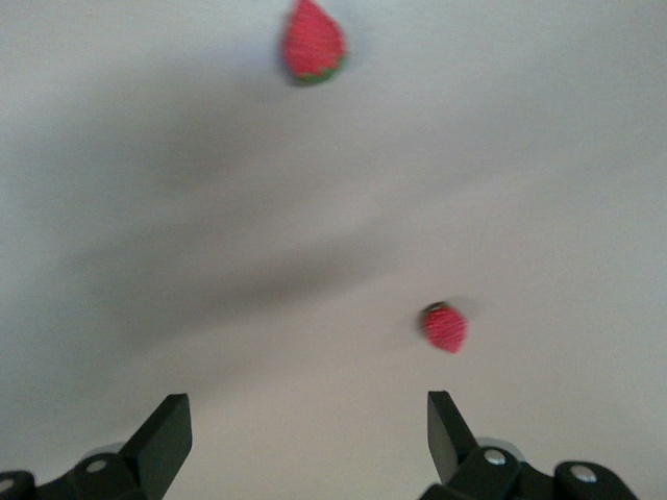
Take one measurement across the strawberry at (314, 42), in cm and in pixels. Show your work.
Real size ≈ 3.1 cm
Edges: (282, 42), (344, 42)
Size in the image = 344 - 282 = 62 px
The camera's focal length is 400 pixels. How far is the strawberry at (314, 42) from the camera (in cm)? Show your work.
Depth = focal length · real size / size in the image = 400 · 3.1 / 62 = 20.0 cm
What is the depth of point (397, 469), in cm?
38.8
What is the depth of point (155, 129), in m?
0.22
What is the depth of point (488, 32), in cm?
22.1
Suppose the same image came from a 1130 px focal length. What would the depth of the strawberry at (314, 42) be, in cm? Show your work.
Depth = focal length · real size / size in the image = 1130 · 3.1 / 62 = 56.5 cm
